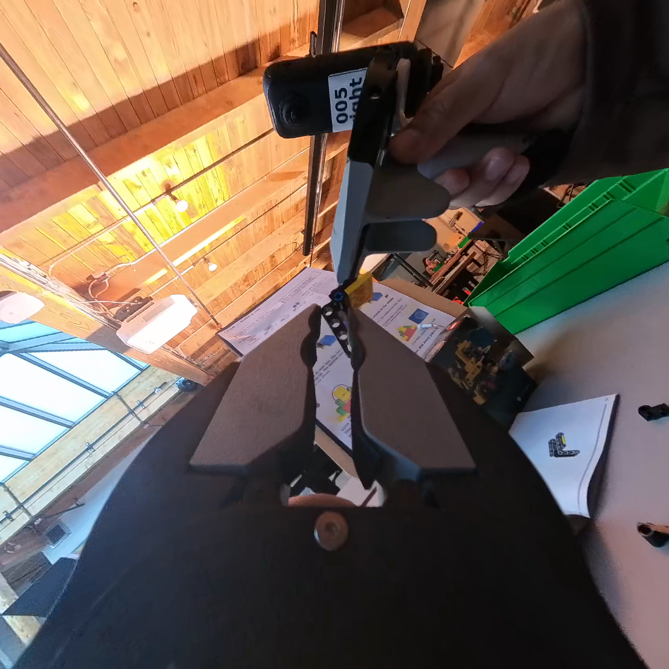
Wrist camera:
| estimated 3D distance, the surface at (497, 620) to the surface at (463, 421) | 40 mm. |
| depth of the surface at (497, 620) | 40 mm. |
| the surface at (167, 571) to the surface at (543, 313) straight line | 566 mm. |
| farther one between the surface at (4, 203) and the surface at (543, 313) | The surface at (4, 203). |
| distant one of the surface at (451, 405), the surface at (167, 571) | The surface at (451, 405). |
